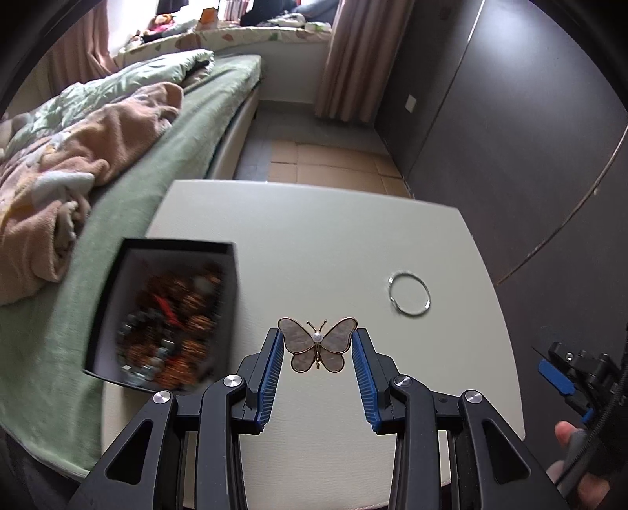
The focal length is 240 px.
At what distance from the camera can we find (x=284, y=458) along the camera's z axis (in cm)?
14.4

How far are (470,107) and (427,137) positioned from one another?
317 millimetres

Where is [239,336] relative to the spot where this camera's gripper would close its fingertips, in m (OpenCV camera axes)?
(-0.065, 0.019, 0.064)

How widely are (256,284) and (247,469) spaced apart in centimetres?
16.5

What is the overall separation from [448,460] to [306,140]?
4.710 ft

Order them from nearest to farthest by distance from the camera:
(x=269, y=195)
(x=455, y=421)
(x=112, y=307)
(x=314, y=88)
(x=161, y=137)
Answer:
(x=455, y=421) → (x=112, y=307) → (x=269, y=195) → (x=161, y=137) → (x=314, y=88)

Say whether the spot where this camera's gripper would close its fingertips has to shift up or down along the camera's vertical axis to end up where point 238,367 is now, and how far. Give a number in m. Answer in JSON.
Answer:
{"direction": "down", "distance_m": 0.042}

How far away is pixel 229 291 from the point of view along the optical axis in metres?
0.163

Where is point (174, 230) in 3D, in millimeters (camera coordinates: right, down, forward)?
(-161, -48, 238)

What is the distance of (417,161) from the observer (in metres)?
1.015

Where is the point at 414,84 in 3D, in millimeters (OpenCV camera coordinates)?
(529, -1009, 922)

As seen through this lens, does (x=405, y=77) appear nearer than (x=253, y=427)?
No

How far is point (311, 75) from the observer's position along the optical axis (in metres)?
1.185

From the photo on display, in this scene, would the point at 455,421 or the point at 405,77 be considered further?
the point at 405,77

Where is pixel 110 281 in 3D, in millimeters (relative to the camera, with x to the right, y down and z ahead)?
(-162, 7, 139)

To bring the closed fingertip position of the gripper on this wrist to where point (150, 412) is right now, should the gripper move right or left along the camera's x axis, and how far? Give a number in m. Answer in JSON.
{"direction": "left", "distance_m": 0.051}

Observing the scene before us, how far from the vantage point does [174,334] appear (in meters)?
0.156

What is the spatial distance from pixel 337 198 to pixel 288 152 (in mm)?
996

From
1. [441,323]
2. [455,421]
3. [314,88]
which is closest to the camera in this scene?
[455,421]

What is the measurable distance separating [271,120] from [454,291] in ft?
5.046

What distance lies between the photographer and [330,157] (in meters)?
1.170

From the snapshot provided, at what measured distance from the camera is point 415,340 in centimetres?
21.8

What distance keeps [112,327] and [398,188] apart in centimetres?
121.6

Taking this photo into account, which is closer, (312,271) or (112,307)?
(112,307)

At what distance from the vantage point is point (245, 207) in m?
0.272

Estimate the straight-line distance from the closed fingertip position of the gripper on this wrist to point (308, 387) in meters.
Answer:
0.077

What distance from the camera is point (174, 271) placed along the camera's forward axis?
17.3cm
